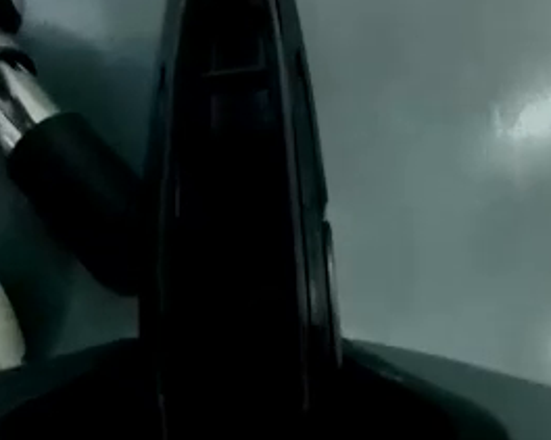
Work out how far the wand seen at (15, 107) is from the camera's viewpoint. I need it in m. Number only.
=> 0.115
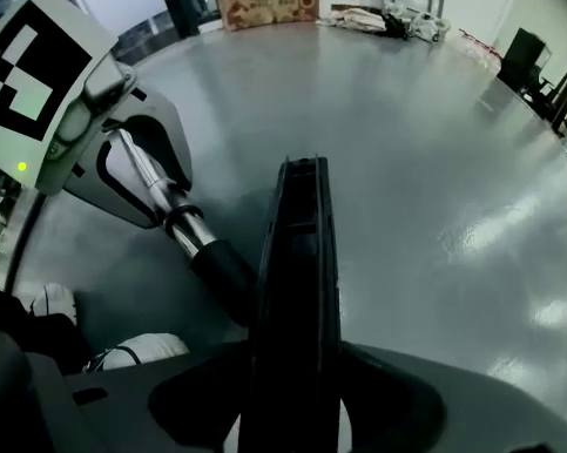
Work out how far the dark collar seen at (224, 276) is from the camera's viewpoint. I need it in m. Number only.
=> 0.140
